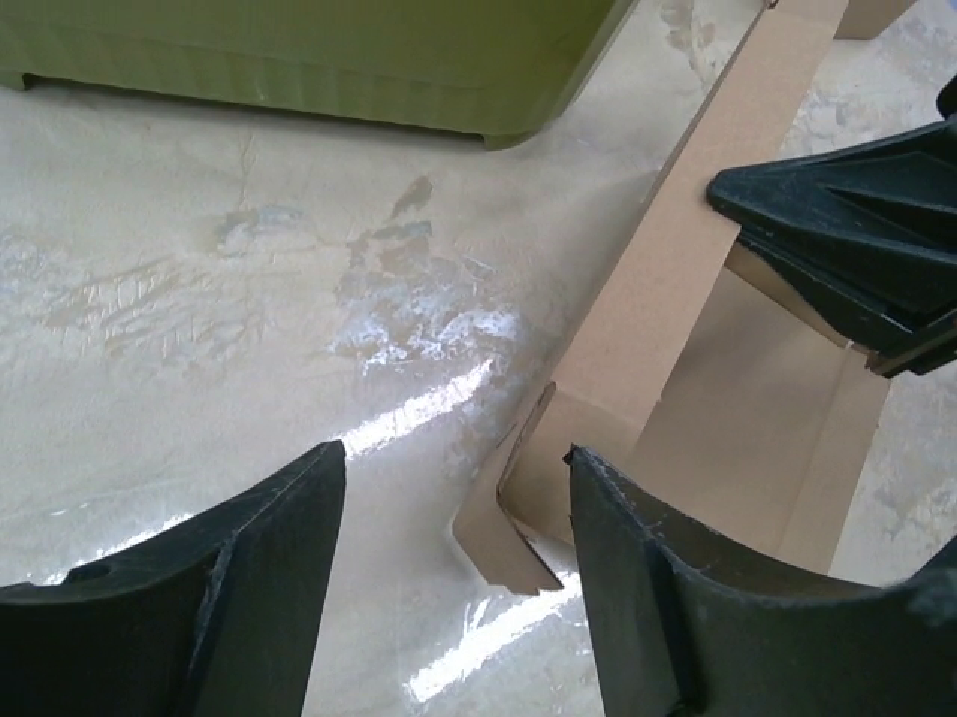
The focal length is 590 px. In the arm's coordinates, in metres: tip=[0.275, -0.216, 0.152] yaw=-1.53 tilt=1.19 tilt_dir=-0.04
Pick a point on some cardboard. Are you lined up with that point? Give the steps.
Cardboard: pixel (600, 396)
Where the gripper would land, going straight down: (405, 509)
Offset right in the picture ≈ 0.043 m
Offset up in the picture ≈ 0.021 m
Picture right, in the arm's axes = (cos(yaw), sin(yaw)) = (cos(-1.53), sin(-1.53)) = (0.041, -0.999)
Picture up, in the arm's axes = (-sin(yaw), cos(yaw)) = (0.999, 0.041)
Move = offset right × picture right + offset up × picture up = 0.043 × (0.041, -0.999) + 0.021 × (0.999, 0.041) = (0.023, -0.042) m
New position = tip + move = (0.275, -0.216) + (0.023, -0.042) = (0.298, -0.258) m
Distance to move = √(0.023² + (-0.042)²) = 0.048 m
Lined up (within 0.02 m)? 0.048 ≥ 0.02, so no
